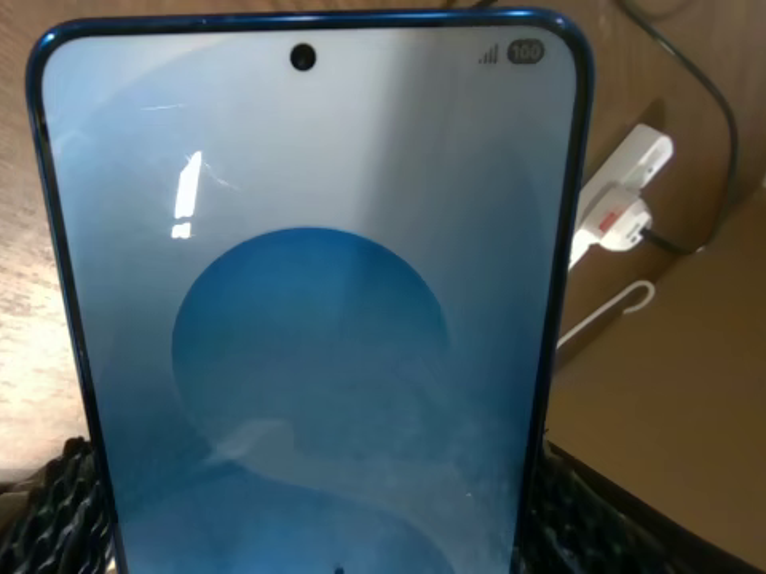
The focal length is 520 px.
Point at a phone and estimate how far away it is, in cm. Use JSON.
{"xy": [310, 166], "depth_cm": 7.4}
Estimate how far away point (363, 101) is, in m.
0.072
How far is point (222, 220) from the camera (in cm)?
7.7
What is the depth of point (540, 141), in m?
0.072
